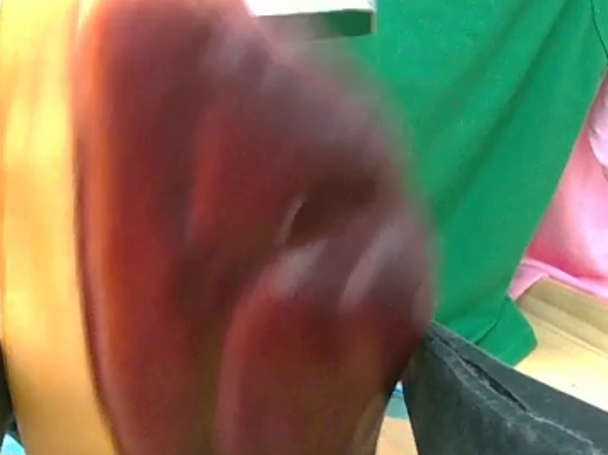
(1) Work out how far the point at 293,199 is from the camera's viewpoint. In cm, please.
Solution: Roughly 11.7 centimeters.
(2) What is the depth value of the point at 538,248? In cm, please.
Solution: Roughly 65.6 centimeters.
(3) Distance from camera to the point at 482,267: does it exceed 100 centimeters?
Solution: No.
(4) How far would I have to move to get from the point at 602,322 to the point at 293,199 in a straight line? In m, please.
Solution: Roughly 0.584 meters.
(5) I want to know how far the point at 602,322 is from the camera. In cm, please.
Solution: Roughly 62.7 centimeters.
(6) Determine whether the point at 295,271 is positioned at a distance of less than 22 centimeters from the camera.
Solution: Yes.
